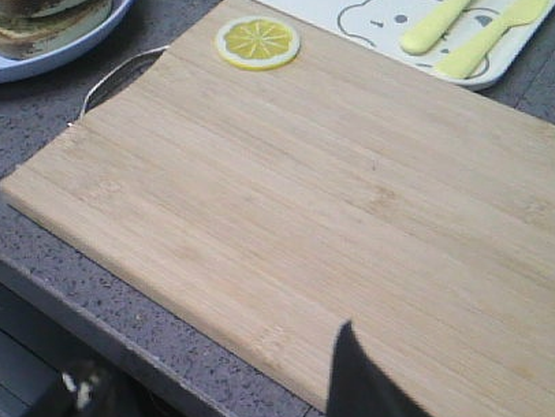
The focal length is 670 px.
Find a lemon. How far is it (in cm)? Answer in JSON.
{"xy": [252, 41], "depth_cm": 46.3}
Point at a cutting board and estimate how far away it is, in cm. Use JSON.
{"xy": [312, 194], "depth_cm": 38.3}
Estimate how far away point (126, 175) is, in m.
0.393
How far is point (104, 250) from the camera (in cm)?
36.3
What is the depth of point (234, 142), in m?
0.408
